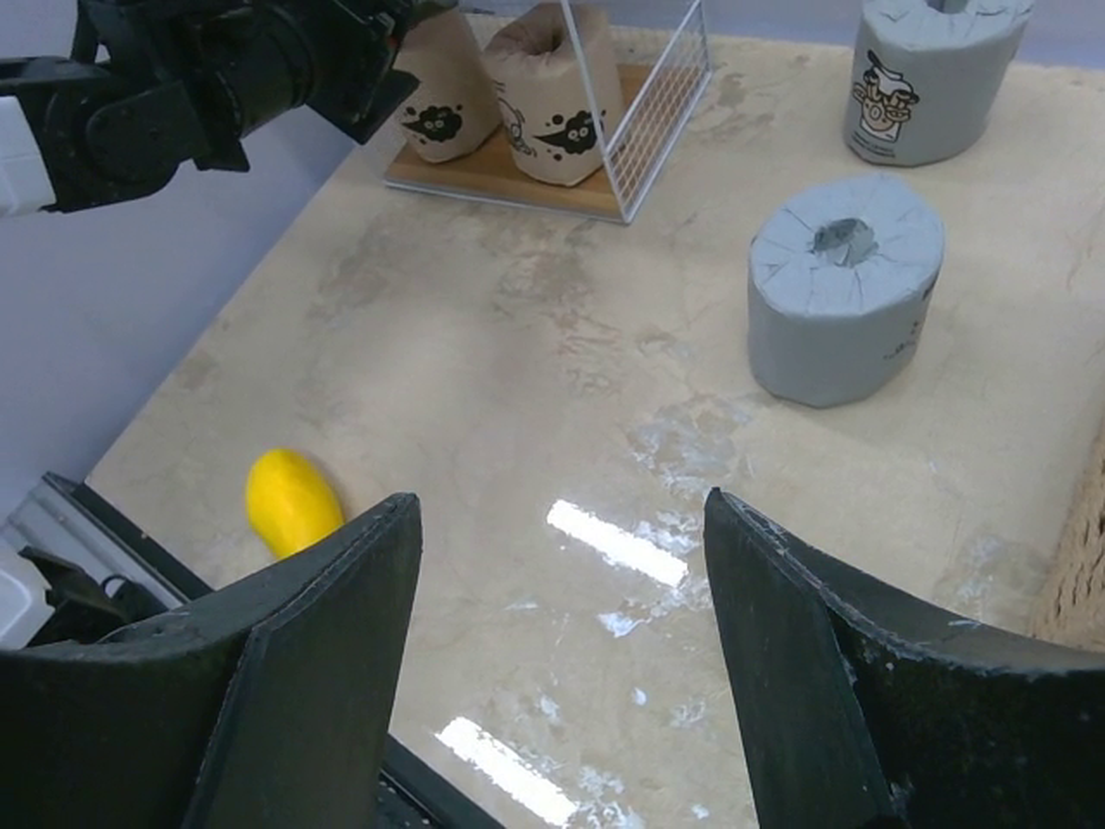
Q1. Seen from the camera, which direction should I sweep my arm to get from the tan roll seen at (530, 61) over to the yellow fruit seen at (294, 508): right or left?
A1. left

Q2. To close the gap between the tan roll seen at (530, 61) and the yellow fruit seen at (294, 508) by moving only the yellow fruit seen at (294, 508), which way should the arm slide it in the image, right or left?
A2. right

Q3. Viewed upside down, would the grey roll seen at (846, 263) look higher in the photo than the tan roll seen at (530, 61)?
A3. yes

